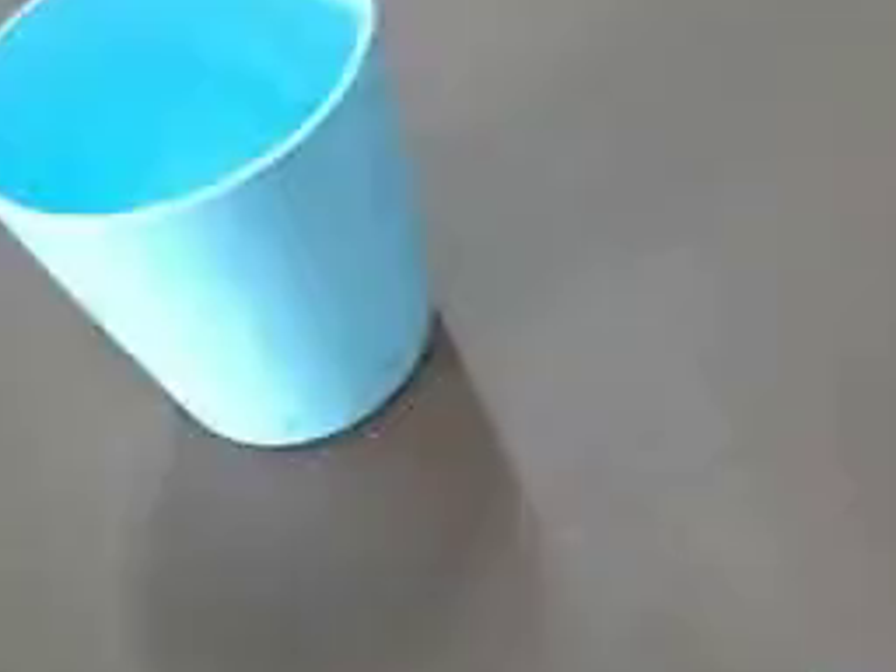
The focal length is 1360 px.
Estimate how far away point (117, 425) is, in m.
0.29
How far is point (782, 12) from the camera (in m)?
0.34
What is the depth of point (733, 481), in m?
0.25
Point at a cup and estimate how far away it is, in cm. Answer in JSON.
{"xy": [173, 124], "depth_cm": 27.5}
